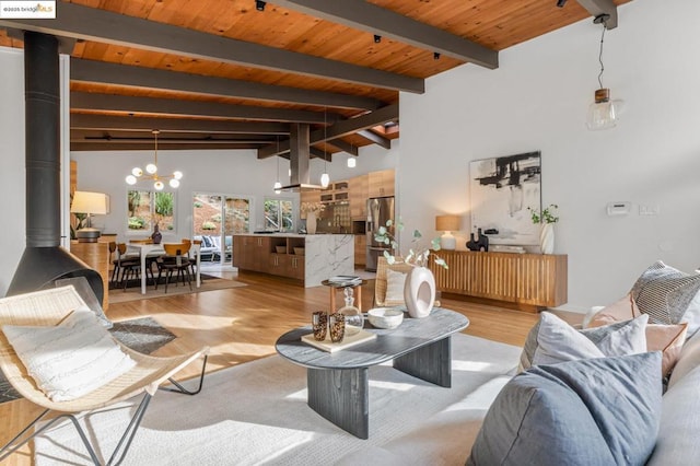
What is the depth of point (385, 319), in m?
2.41
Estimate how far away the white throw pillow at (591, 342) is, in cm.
121.4
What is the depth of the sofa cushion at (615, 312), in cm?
200.0
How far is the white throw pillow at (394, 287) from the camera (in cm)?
382.0
